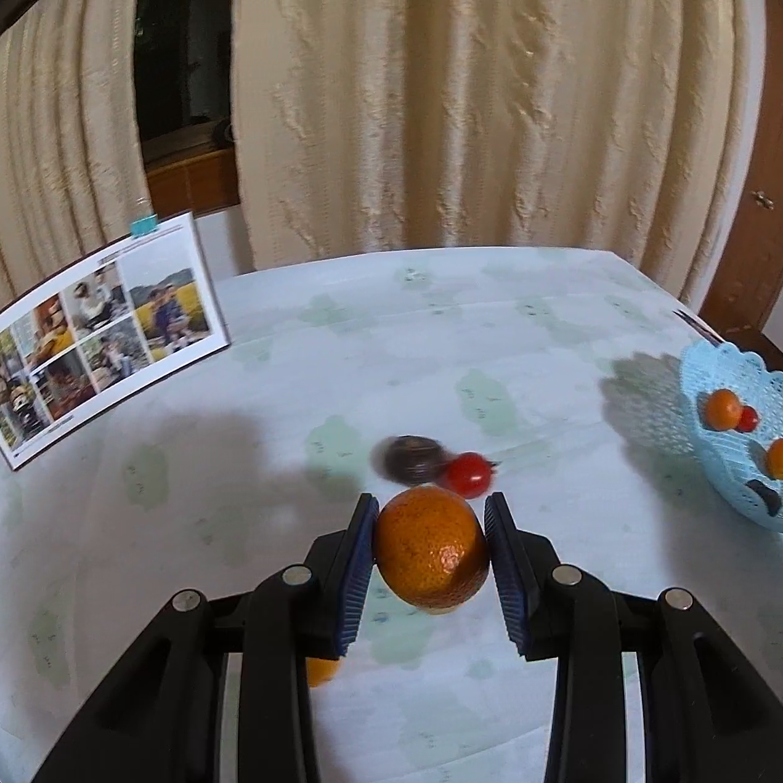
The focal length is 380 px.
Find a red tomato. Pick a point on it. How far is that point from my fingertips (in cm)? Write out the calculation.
Where the fingertips would meet: at (431, 503), depth ≈ 13.1 cm
Red tomato: at (467, 474), depth ≈ 22.2 cm
Forward = object depth - fingertip depth = 22.2 - 13.1 = 9.1 cm
Right of the fingertips ≈ 2.2 cm
Down from the fingertips ≈ 0.6 cm
Straight-line distance = sqrt(forward^2 + right^2 + down^2) = sqrt(9.1^2 + 2.2^2 + 0.6^2) = 9.4 cm
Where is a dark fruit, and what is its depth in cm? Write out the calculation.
Location: (413, 460)
Opposite edges: (385, 453), (444, 468)
Size in pixels = sqrt((444 - 385)^2 + (468 - 453)^2) = 61 px
True size ≈ 3.7 cm
Distance = focal length * true size / size in pixels = 380 * 3.7 / 61 = 23.0 cm
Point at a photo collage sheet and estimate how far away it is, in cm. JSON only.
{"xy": [129, 315], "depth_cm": 25.6}
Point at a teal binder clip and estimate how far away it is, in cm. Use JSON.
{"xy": [146, 223], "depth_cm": 23.7}
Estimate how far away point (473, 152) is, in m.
0.610
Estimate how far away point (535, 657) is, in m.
0.066
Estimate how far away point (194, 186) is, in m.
0.494
